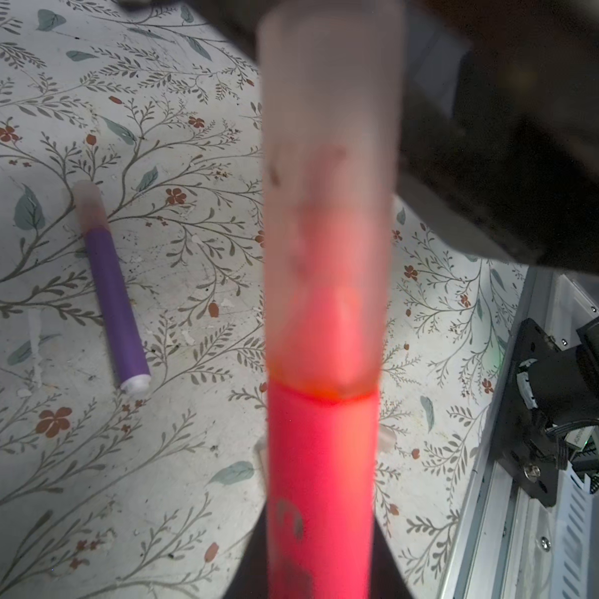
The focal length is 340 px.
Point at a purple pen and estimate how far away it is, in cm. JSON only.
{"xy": [114, 311], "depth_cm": 19.1}
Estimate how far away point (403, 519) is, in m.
0.23
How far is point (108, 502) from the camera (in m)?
0.16
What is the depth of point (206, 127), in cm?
31.1
